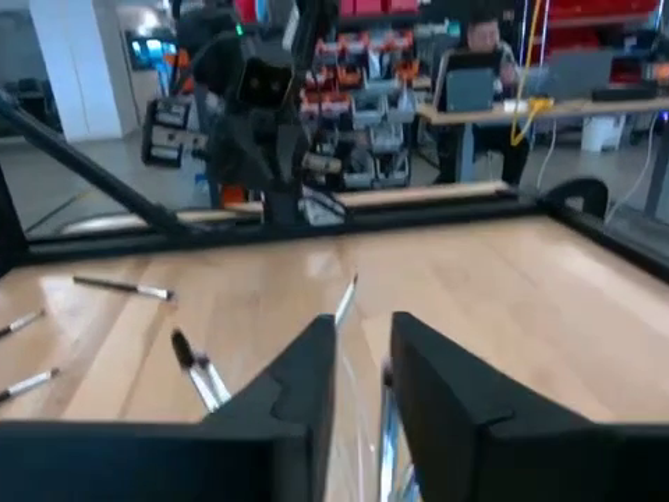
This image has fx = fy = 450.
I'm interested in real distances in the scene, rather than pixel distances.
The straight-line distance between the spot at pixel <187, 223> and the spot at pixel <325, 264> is 8.2 inches.
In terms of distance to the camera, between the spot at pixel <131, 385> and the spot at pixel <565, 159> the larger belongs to the spot at pixel <565, 159>.
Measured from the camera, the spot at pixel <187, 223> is 23.7 inches away.
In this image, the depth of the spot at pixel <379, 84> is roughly 82.8 inches.
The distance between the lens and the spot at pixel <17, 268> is 22.3 inches.
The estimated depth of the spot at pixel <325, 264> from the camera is 21.0 inches.
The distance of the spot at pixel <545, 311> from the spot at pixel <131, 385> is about 14.4 inches.
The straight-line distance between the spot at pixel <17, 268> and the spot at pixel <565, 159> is 170.7 inches.
